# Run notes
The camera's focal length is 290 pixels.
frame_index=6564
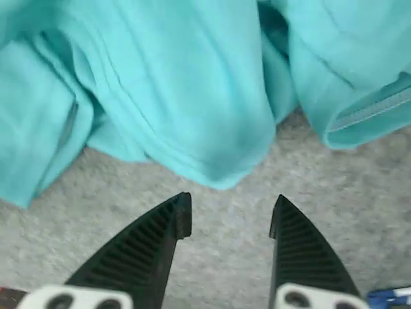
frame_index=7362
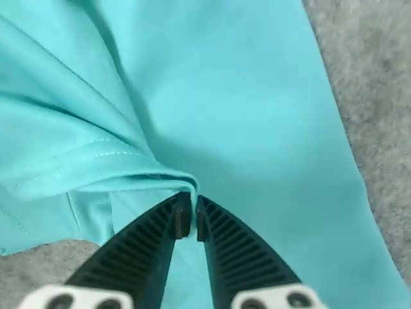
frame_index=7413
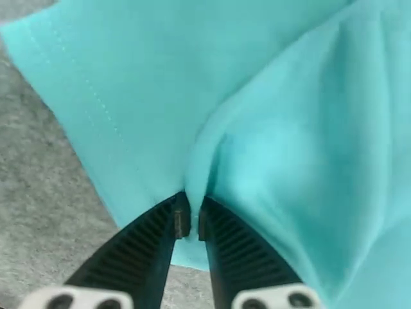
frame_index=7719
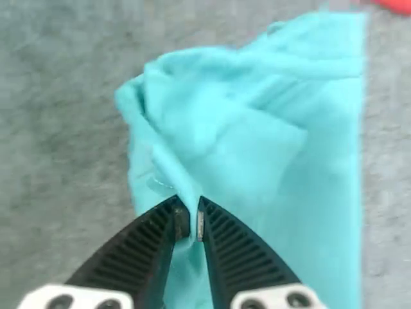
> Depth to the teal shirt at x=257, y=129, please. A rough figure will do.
About 149 millimeters.
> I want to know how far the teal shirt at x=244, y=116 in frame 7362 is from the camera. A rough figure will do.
Roughly 141 millimeters.
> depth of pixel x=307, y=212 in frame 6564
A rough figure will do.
Roughly 197 millimeters.
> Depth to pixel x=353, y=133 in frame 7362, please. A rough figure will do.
I'd estimate 155 millimeters.
